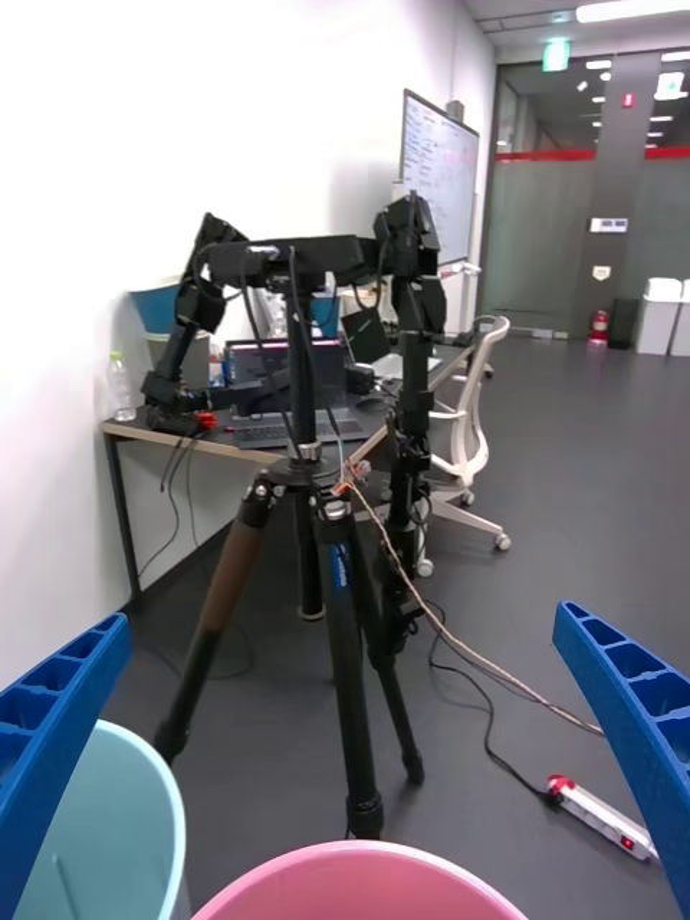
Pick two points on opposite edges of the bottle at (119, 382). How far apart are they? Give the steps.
True size: about 21.4 cm
Edge pixels: (114, 350), (126, 420)
Size in the image = sqrt((126 - 114)^2 + (420 - 350)^2) = 71 px
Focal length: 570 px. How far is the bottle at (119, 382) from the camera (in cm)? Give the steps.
Distance from the camera = focal length * true size / size in the image = 570 * 21.4 / 71 = 171.8 cm
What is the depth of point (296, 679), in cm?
169.1
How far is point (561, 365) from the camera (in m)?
5.15
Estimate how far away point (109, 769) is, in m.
0.29
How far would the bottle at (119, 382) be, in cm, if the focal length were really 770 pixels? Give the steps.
Distance from the camera = focal length * true size / size in the image = 770 * 21.4 / 71 = 232.1 cm
